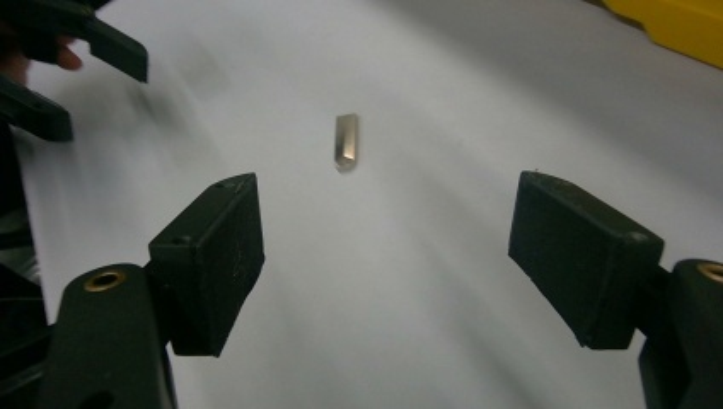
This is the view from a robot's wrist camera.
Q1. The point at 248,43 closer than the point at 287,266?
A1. no

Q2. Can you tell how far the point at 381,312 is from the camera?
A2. 166 mm

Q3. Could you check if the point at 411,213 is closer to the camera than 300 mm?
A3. yes

